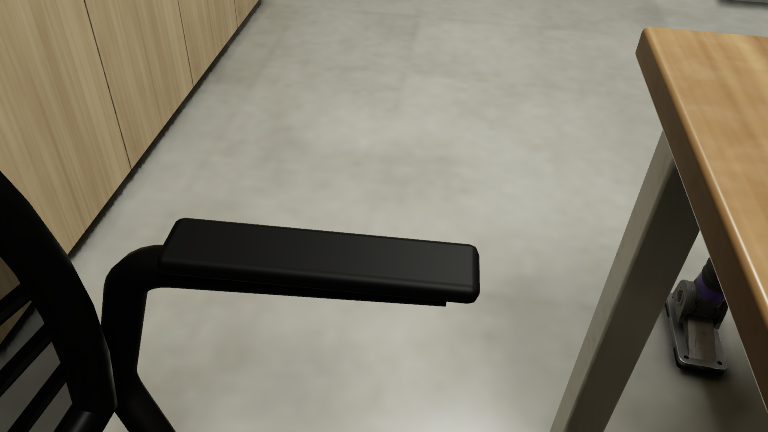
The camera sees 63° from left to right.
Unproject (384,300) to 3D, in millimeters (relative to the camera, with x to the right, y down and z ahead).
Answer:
(0, 56, 417)

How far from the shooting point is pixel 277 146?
65.67 inches

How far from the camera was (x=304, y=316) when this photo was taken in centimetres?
123.0

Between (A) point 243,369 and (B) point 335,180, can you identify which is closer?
(A) point 243,369

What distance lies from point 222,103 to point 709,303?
1.343m

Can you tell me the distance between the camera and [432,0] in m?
2.462

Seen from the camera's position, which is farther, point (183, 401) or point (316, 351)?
point (316, 351)

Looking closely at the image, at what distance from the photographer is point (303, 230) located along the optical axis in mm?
429

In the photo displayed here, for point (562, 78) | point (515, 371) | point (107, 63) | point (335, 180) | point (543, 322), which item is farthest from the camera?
point (562, 78)

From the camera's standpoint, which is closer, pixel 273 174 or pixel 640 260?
pixel 640 260

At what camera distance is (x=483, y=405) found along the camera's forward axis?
1.092 m

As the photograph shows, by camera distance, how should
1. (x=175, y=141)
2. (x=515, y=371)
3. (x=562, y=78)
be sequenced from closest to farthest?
1. (x=515, y=371)
2. (x=175, y=141)
3. (x=562, y=78)

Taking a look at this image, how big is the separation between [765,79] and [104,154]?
1247mm

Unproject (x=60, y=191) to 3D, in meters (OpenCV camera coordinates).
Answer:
(-0.621, -0.047, 1.215)

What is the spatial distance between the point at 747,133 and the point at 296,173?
1245mm

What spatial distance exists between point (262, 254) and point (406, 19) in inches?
80.86

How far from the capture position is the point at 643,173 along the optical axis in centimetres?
163.0

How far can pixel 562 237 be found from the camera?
4.694ft

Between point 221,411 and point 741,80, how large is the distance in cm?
90.9

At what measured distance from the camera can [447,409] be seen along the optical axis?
3.555ft

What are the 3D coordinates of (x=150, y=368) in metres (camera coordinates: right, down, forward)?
(-0.416, 0.271, 1.127)

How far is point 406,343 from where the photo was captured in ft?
3.898

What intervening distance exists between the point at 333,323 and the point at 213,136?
0.728m
